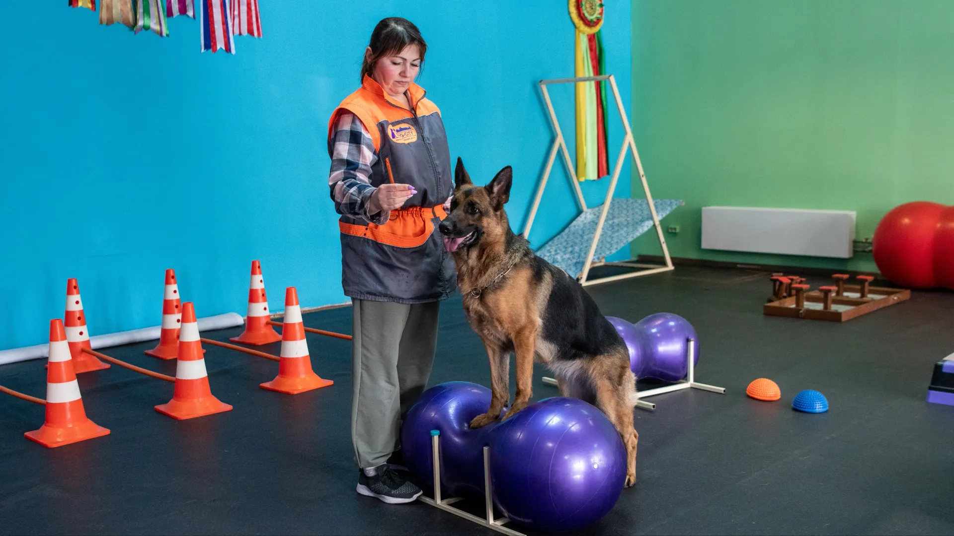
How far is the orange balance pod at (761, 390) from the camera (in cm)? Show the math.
Edge pixels: (746, 388), (780, 392)
Actual span ≈ 16.1 cm
Span in pixels = √((780 − 746)² + (392 − 388)²) = 34 px
Focal length ≈ 800 px
Depth = focal length × actual span ÷ span in pixels = 800 × 16.1 ÷ 34 = 378.8 cm
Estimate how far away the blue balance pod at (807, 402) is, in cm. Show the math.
Edge pixels: (791, 402), (828, 402)
Actual span ≈ 16.0 cm
Span in pixels = 828 − 791 = 37 px
Depth = focal length × actual span ÷ span in pixels = 800 × 16.0 ÷ 37 = 345.9 cm
